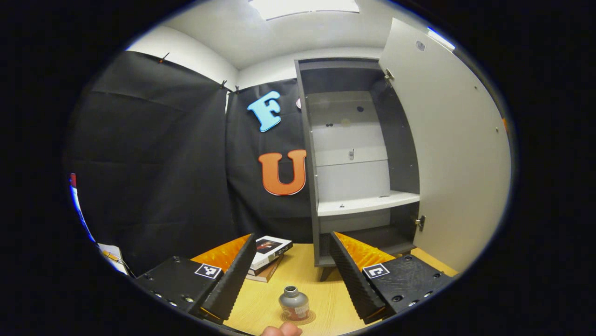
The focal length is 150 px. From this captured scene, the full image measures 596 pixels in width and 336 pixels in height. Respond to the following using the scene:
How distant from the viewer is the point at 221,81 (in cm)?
98.1

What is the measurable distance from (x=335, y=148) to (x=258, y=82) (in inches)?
56.98

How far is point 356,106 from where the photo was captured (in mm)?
672

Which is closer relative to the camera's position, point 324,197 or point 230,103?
point 324,197

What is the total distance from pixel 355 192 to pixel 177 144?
3.302 ft

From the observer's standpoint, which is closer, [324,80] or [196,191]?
[324,80]

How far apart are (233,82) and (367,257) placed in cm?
211.5

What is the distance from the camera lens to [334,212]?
1.236 ft

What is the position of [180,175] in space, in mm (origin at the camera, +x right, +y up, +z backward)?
(-652, -40, -649)

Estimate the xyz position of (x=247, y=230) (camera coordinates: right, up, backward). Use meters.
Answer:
(-0.338, -0.474, -0.901)

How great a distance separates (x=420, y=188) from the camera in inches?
14.05

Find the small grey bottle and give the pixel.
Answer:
(294,304)

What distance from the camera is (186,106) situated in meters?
0.677

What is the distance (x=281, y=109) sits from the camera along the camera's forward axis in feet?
3.214

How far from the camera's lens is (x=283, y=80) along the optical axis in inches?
40.50

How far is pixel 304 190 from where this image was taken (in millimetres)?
838

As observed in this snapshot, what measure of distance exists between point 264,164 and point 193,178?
1.476 feet

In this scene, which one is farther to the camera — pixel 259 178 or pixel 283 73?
pixel 283 73
